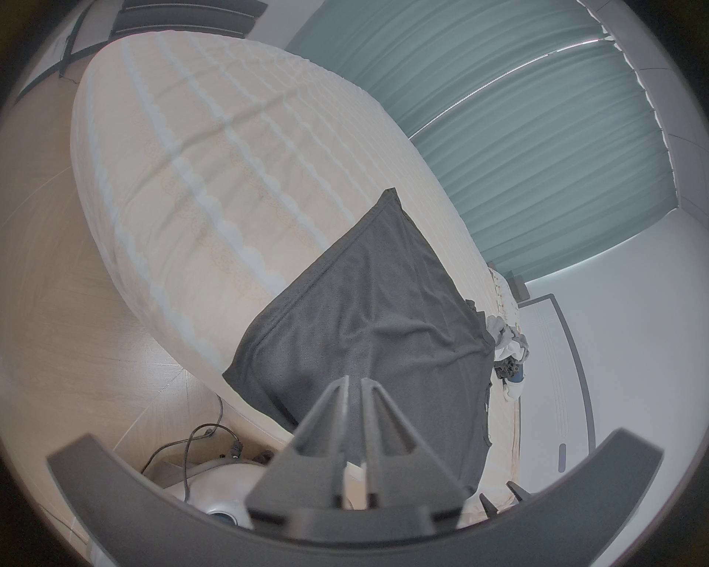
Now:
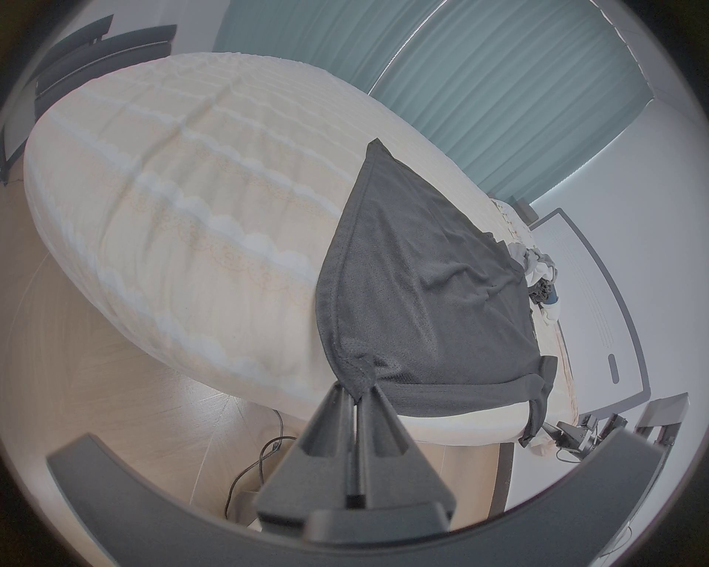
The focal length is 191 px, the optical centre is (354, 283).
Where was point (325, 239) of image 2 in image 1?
[307, 269]
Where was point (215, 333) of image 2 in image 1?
[193, 315]
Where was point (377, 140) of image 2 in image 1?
[393, 189]
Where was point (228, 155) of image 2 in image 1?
[254, 168]
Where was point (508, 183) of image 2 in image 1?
[511, 258]
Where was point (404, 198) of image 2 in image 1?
[394, 251]
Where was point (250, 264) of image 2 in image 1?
[238, 271]
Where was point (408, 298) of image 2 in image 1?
[361, 340]
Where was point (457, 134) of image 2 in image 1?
[477, 200]
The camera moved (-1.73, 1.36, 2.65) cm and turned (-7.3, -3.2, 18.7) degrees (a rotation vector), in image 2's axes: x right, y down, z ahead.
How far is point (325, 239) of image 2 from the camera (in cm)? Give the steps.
In image 1: (307, 269)
Lens distortion: small
Corrected for the turn = (307, 269) rotated by (7.3, 3.2, -18.7) degrees = (312, 259)
Disparity in y = 259 - 239 = 20 px
Pixels from centre = 259 - 283 = -24 px
Depth = (focal length * move down - pixels from centre * move ahead) / disparity = (191 * 1.36 - (-24) * 2.65) / 20 = (259.76 - (-63.6)) / 20 = 323.36 / 20 = 16.2 cm
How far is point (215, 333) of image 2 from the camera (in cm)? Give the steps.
In image 1: (193, 315)
Lens distortion: too large to triangulate
Depth by eye: about 9.4 cm
